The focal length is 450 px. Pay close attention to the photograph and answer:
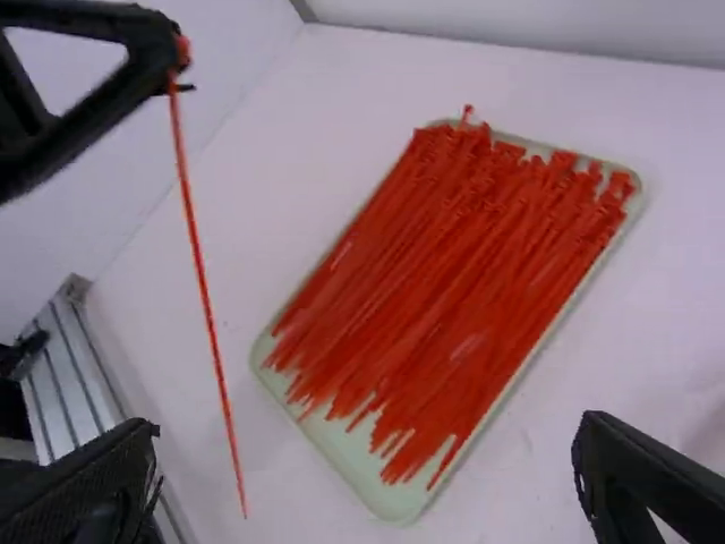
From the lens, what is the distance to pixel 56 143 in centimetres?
13.8

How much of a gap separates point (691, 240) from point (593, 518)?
350 millimetres

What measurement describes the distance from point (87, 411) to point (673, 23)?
78.8 centimetres

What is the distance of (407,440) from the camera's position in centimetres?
38.9

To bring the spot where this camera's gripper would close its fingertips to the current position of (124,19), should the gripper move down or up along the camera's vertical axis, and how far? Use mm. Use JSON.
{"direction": "up", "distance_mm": 112}

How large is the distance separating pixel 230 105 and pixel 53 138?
73.7 cm

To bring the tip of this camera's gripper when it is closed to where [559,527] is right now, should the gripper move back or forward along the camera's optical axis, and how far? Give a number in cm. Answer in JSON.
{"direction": "forward", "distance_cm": 21.5}

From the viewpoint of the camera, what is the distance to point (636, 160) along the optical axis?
405 mm

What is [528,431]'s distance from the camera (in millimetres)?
348

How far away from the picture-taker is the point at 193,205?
2.400 ft

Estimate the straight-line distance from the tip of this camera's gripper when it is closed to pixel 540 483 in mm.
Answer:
292

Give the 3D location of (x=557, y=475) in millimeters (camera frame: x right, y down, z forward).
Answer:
(143, 146, 324)

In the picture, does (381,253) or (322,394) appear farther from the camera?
(381,253)

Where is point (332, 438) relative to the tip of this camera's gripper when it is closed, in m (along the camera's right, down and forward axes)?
(-0.031, 0.119, 0.331)

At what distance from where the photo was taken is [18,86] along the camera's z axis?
15.3 cm

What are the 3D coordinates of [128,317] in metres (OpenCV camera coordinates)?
(-0.360, 0.062, 0.676)

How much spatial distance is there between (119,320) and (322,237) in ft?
1.224

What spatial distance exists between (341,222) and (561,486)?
35.9 cm

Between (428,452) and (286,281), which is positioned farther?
(286,281)

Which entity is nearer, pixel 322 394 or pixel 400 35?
pixel 322 394

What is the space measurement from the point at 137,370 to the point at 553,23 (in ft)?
2.248

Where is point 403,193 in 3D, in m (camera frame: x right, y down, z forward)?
(0.045, -0.095, 0.505)

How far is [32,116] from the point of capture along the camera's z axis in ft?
0.512

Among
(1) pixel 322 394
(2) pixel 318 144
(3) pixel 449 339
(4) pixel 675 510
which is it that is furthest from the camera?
(2) pixel 318 144

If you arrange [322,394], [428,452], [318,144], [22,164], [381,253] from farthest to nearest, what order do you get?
[318,144] > [381,253] > [322,394] > [428,452] > [22,164]

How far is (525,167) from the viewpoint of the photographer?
450 millimetres

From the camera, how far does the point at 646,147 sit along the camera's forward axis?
406 millimetres
